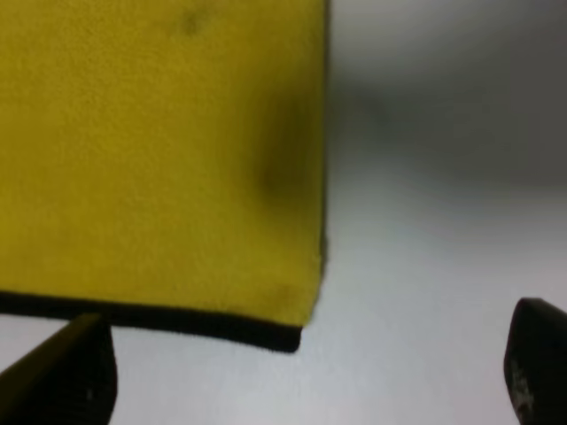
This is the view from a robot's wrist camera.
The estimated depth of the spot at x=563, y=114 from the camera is 0.168 m.
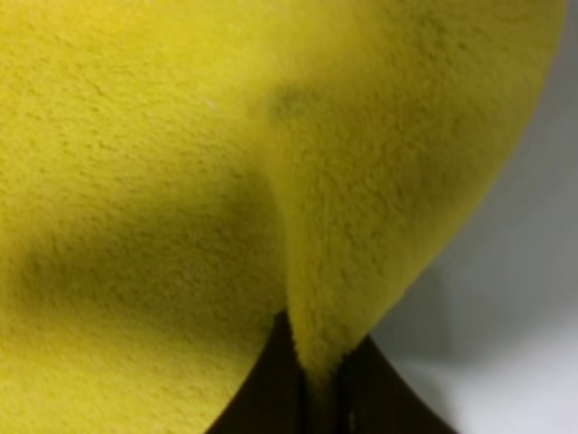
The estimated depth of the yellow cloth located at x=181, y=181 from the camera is 0.108 m.
